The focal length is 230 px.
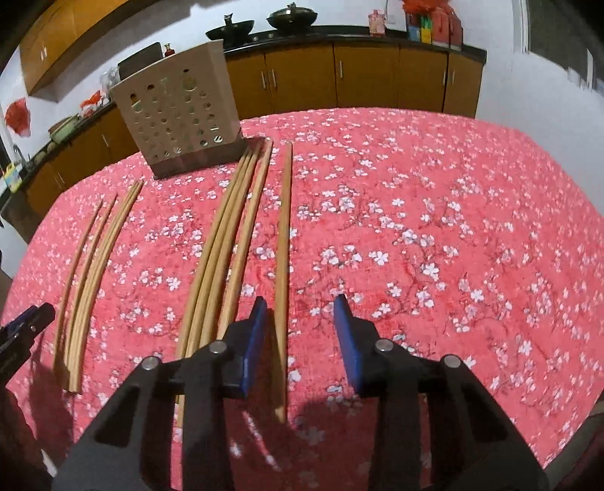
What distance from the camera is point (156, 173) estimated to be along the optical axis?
253 mm

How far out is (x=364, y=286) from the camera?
0.137 meters

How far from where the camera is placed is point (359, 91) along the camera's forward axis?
3.771ft

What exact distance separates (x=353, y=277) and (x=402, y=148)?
188mm

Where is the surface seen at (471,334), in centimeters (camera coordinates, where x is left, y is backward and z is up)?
(-10.3, -10.5, -5.4)

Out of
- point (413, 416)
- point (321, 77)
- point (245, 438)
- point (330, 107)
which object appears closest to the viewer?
point (413, 416)

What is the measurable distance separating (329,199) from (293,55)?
124.8cm

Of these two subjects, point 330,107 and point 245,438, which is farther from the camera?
point 330,107

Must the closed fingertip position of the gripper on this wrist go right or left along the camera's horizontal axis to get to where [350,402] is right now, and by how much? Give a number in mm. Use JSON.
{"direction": "right", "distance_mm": 24}

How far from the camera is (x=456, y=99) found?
114.5 centimetres

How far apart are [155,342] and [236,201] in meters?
0.133

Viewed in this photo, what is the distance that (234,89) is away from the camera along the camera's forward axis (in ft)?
3.455

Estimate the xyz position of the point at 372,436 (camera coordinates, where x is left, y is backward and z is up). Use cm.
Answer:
(-3.6, -8.3, -9.5)

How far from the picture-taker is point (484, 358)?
94mm

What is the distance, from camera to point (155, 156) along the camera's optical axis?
0.234m

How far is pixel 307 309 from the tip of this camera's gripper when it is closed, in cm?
0.4

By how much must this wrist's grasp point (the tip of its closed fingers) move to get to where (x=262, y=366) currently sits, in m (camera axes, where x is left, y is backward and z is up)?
(0.022, 0.016, -0.029)

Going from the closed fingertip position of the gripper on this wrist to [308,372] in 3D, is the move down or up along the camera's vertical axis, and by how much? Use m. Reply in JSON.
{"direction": "down", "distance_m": 0.030}

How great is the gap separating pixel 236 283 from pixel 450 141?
0.324m

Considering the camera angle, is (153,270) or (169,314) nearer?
(169,314)

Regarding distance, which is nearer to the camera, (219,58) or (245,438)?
(245,438)

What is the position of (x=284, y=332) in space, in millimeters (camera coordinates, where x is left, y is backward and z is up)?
(10, -123, -48)

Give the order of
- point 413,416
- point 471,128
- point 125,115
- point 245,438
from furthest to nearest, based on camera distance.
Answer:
point 471,128 → point 125,115 → point 245,438 → point 413,416

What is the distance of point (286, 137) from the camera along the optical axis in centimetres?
27.6

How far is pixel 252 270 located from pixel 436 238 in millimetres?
136

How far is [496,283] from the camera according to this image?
0.121m

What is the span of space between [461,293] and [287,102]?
1.374 meters
